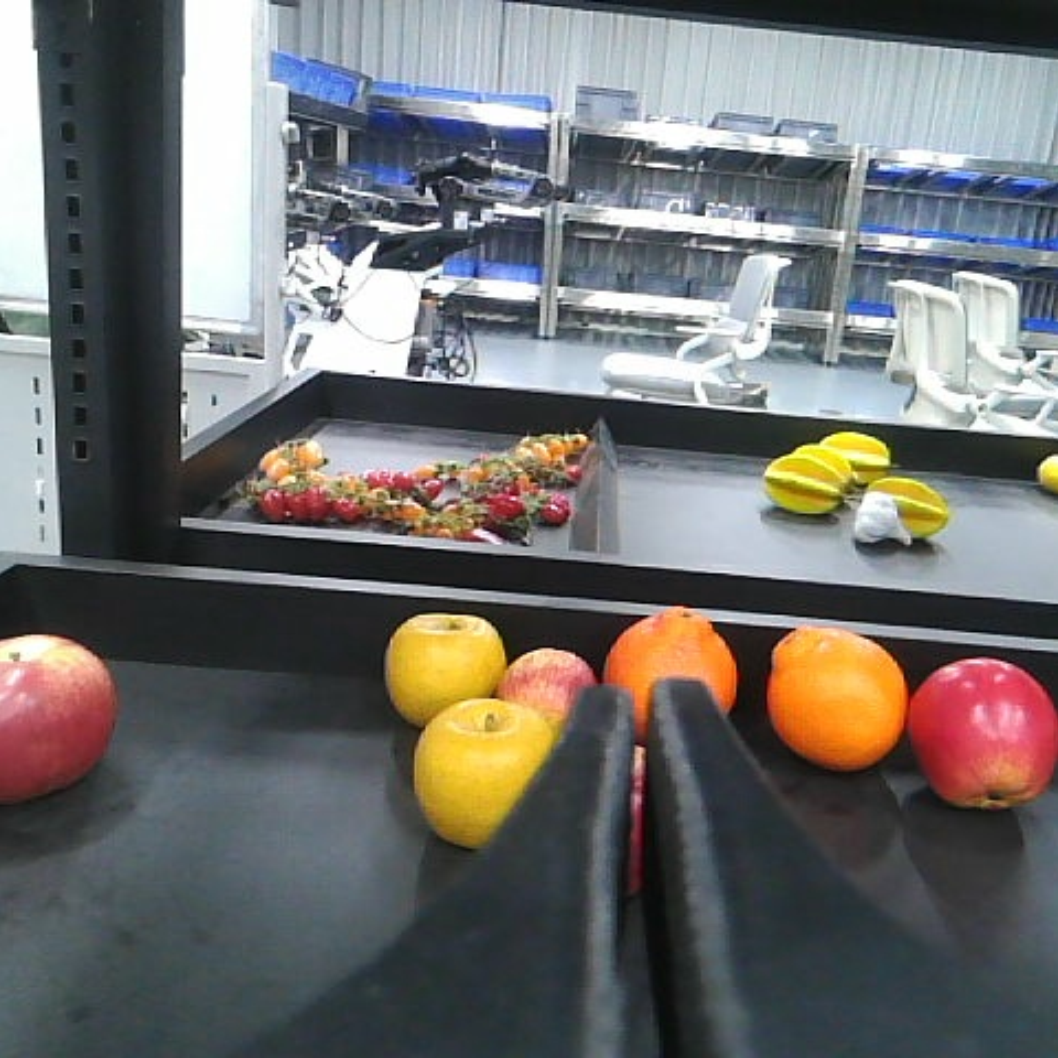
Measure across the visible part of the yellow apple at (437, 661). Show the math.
True size ≈ 7.7 cm
Edge pixels: (387, 685), (497, 634)
Apparent size = √((497 - 387)² + (685 - 634)²) = 121 px
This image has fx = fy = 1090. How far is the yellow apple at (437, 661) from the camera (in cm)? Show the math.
Depth = focal length × true size / apparent size = 1090 × 7.7 / 121 = 69.4 cm
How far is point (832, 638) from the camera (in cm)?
72.5
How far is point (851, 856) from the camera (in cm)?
63.0
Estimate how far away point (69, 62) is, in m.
0.70
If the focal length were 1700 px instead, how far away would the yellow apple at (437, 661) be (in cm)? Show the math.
Depth = focal length × true size / apparent size = 1700 × 7.7 / 121 = 108.2 cm
